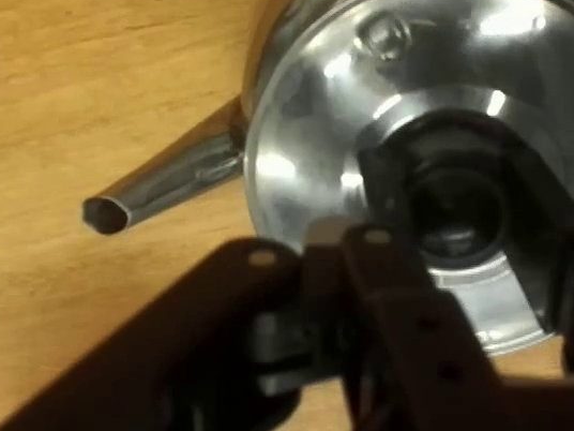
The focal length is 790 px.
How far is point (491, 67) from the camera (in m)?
0.160
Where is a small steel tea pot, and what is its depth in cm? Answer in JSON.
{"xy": [448, 8], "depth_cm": 15.8}
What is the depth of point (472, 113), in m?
0.162
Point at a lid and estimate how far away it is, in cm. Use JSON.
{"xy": [476, 42], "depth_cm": 15.9}
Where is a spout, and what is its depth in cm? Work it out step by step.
Pixel: (195, 165)
Edges: (157, 154), (188, 198)
Apparent span = sqrt((188 - 157)^2 + (198 - 154)^2) = 54 px
Actual span: about 1.3 cm
Distance from the camera = focal length * actual span / apparent span = 790 * 1.3 / 54 = 19.0 cm
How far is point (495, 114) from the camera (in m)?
0.162
